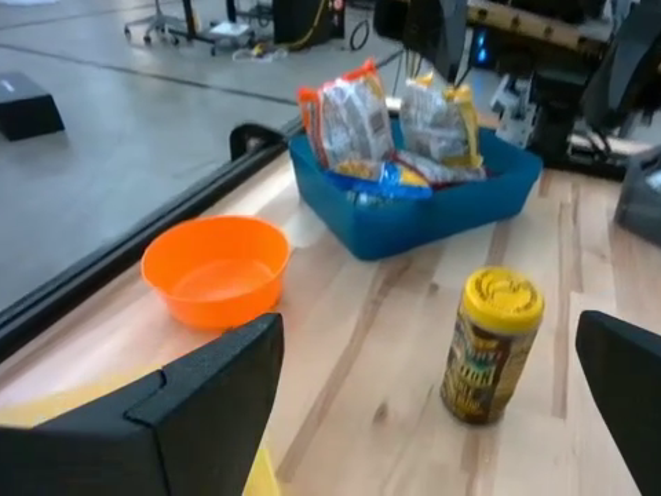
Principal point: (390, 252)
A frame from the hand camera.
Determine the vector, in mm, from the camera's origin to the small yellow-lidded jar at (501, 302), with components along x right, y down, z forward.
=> (64, 29, 258)
